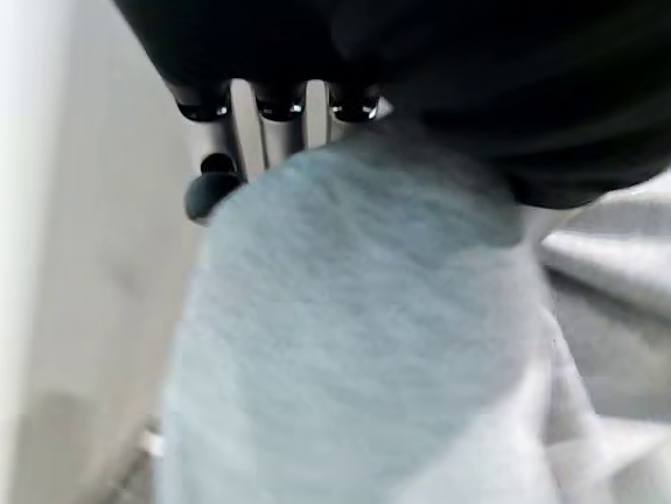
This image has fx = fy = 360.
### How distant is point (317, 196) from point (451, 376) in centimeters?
About 4.3 cm apart.

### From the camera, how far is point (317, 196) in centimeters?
Estimated at 7.5 cm.

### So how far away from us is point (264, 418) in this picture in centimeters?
Its depth is about 8.1 cm.

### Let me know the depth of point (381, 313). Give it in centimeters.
It's roughly 6.8 cm from the lens.

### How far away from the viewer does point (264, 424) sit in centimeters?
That's 8.0 cm.

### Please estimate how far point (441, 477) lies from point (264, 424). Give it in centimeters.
My estimate is 4.0 cm.

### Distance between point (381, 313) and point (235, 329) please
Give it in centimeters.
Straight line: 2.9 cm.

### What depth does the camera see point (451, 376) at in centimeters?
Around 6.7 cm.

